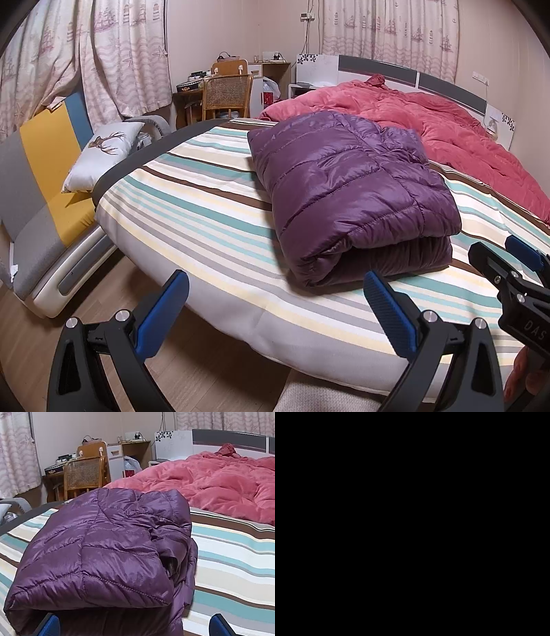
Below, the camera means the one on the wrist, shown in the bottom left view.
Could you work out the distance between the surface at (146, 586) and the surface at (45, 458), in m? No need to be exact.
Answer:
2.13 m.
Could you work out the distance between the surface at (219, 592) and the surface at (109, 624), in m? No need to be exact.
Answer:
0.16 m.
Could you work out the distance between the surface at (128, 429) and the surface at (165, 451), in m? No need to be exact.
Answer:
0.71 m.
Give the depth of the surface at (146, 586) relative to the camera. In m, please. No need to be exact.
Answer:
0.18 m.
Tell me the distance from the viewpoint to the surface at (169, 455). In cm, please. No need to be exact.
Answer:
250 cm.
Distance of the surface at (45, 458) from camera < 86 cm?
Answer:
No.
